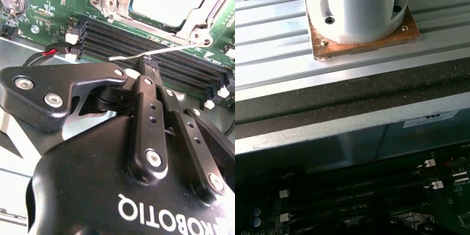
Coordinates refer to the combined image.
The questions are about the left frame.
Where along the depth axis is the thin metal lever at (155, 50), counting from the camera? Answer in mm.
about 159 millimeters
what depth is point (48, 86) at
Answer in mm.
about 86 millimeters
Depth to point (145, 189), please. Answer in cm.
about 6.7 centimeters
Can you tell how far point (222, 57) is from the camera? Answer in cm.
about 15.8 centimeters
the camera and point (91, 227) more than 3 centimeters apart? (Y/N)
Y
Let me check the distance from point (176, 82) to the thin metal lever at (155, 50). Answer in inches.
about 1.6 inches
